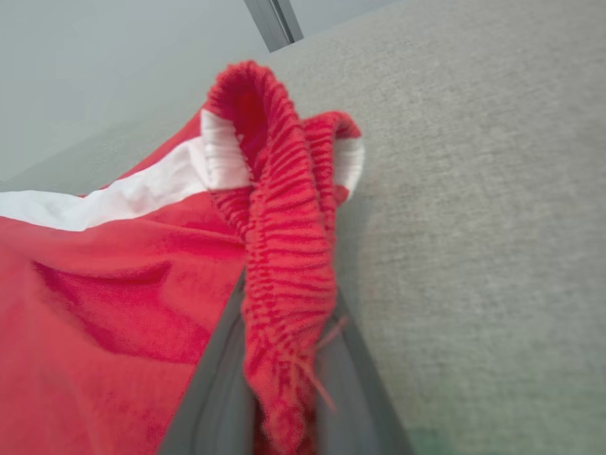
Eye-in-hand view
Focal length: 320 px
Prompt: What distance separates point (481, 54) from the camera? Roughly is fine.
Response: About 15 cm.

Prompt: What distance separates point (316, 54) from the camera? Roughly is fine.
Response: About 22 cm.

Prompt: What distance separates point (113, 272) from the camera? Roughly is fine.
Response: About 13 cm.

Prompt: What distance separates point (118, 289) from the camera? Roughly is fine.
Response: About 13 cm.

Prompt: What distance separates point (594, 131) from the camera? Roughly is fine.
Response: About 10 cm.

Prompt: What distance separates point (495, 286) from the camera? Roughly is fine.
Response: About 9 cm.

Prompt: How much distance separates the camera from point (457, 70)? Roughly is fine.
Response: About 15 cm.

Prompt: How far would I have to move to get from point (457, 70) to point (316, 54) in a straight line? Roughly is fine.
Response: About 11 cm.

